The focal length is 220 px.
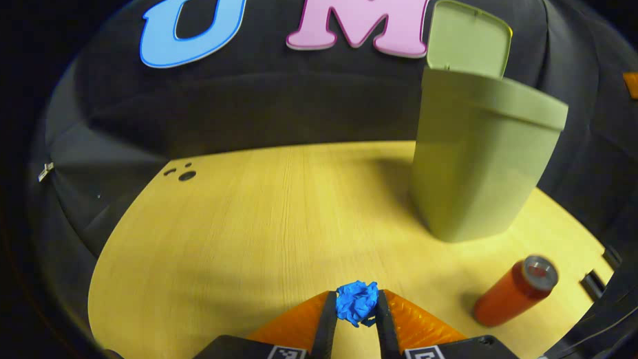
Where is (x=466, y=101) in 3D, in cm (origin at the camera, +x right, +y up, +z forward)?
(16.6, 11.0, 20.0)

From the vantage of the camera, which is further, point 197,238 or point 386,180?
point 386,180

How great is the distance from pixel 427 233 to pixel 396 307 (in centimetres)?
25.4

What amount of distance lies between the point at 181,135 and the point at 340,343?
0.638 m

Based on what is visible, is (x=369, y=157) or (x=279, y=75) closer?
(x=279, y=75)

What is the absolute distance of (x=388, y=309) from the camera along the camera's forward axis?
0.100 metres

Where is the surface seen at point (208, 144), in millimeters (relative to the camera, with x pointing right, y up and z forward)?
(-314, 118, 564)

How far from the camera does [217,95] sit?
0.468 m

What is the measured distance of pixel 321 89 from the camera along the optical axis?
49.9 cm

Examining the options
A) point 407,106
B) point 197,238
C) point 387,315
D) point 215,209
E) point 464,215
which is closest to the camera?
point 387,315

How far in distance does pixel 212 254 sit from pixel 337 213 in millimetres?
221

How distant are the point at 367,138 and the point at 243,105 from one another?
350 millimetres

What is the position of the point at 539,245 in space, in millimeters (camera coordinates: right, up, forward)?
(417, -136, 241)

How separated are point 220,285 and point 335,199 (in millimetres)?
264

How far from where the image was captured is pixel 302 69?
0.458 meters

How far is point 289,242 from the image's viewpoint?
0.315 m

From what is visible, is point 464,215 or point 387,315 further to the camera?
point 464,215

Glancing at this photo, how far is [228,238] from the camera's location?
320 millimetres

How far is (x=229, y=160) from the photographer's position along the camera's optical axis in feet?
1.897

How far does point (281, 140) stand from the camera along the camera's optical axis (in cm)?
58.8

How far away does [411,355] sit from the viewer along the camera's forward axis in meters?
0.048

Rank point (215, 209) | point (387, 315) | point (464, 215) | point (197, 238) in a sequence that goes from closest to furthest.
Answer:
point (387, 315)
point (464, 215)
point (197, 238)
point (215, 209)

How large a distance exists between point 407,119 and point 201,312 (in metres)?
0.658
